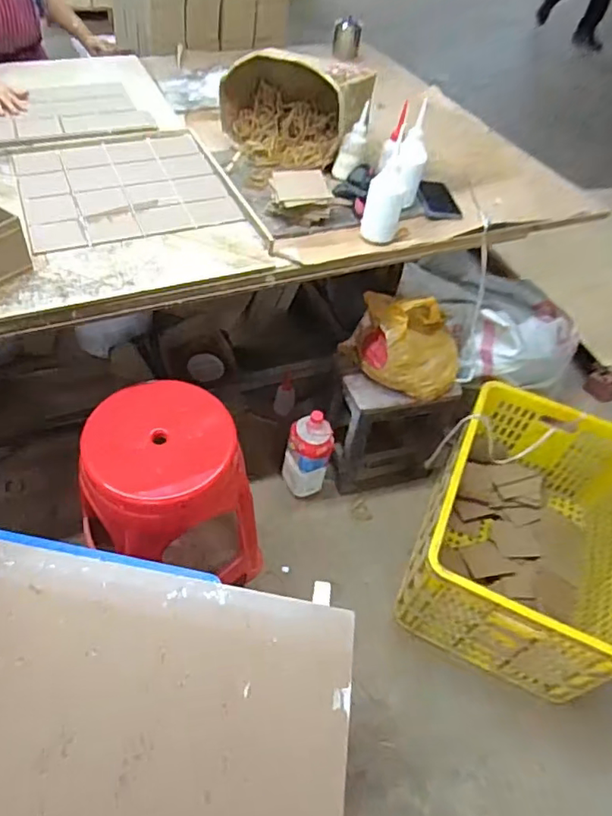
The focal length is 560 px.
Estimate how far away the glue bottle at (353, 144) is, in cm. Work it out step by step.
Edge pixels: (370, 99), (337, 180)
Physical size ≈ 19.2 cm
Size in pixels = √((370 - 337)² + (180 - 99)²) = 87 px
Distance from the camera = focal length · physical size / size in pixels = 560 · 19.2 / 87 = 123.6 cm
